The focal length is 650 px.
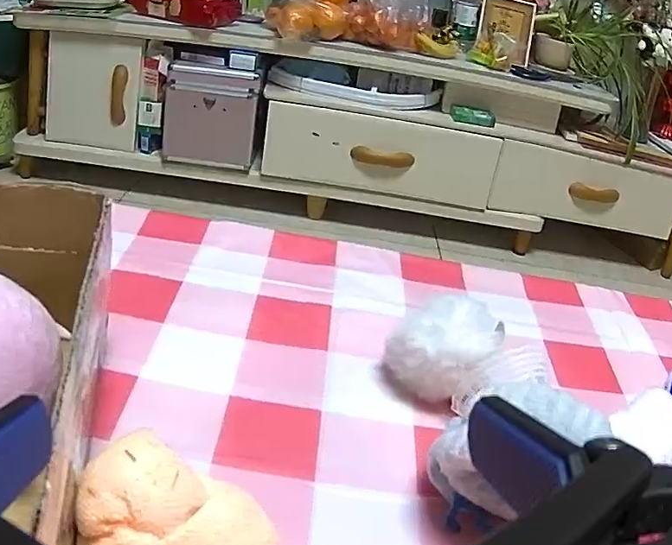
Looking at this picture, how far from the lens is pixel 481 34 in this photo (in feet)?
4.32

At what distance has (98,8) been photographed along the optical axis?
4.076 ft

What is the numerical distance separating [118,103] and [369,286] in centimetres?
104.0

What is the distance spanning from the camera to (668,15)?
51.38 inches

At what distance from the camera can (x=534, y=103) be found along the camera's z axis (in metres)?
1.32

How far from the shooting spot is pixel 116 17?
3.996 ft

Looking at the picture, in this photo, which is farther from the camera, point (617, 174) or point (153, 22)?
point (617, 174)

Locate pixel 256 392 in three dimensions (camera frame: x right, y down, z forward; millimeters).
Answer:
(-43, 66, 349)

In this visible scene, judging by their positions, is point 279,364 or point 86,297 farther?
point 279,364

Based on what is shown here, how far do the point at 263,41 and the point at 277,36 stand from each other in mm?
30

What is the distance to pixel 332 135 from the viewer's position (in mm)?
1316

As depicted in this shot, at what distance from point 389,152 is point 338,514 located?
43.63 inches

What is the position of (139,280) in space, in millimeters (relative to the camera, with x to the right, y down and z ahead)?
(-131, 6, 421)

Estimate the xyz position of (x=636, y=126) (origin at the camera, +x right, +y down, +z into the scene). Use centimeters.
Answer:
(68.4, -31.8, 132.0)

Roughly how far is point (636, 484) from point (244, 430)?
264mm

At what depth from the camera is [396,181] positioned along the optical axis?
1.37 meters

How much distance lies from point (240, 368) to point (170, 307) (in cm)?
7.1

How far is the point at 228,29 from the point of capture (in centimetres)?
123.5

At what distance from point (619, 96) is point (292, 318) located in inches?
47.75

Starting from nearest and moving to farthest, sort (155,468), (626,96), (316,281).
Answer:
(155,468) → (316,281) → (626,96)

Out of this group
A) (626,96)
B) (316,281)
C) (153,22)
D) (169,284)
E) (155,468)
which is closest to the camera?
(155,468)

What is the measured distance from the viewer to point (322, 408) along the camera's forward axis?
1.144 ft

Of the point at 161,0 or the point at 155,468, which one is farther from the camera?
the point at 161,0
